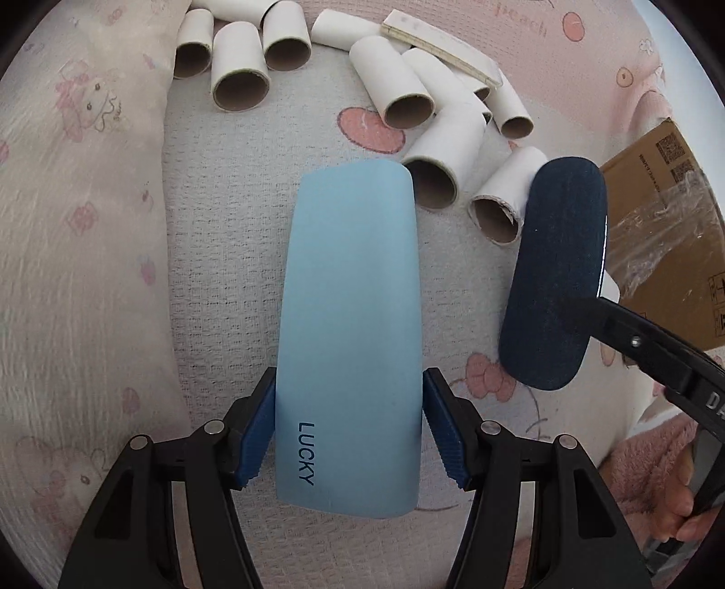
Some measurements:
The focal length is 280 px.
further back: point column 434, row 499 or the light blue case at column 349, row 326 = point column 434, row 499
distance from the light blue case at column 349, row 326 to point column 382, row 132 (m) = 0.154
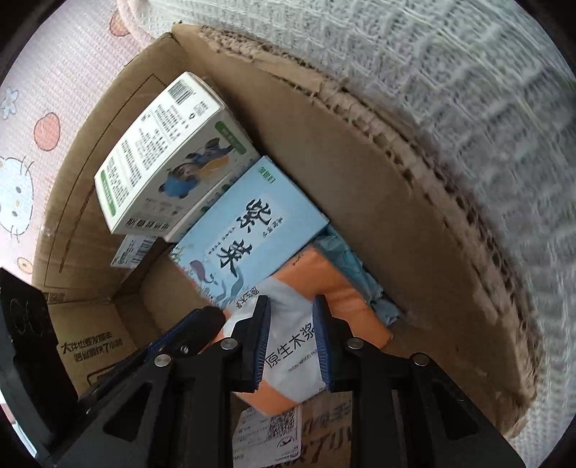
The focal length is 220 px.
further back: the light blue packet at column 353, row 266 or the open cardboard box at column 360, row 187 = light blue packet
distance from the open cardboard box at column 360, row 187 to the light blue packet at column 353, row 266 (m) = 0.091
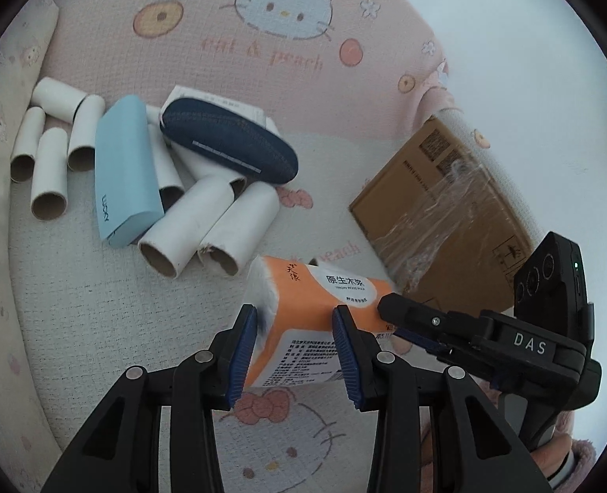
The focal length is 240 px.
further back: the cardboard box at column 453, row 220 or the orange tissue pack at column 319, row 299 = cardboard box
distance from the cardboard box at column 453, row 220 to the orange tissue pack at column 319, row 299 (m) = 0.212
